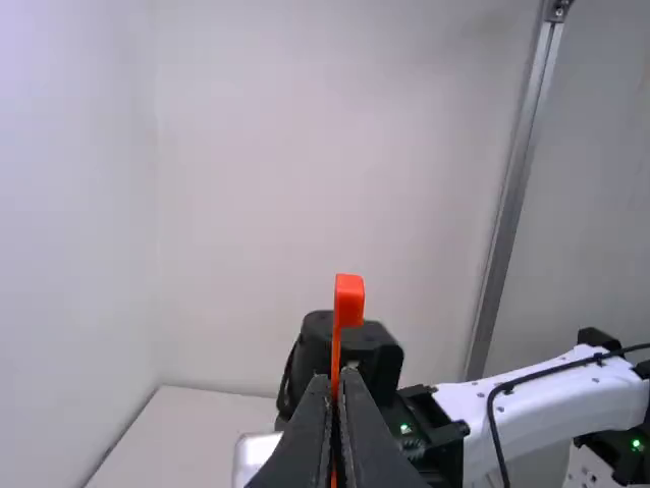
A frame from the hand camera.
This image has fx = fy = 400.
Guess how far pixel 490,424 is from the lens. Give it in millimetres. 300 mm
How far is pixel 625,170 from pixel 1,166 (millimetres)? 1099 mm
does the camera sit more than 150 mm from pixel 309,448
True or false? False
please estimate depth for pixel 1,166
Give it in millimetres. 502 mm
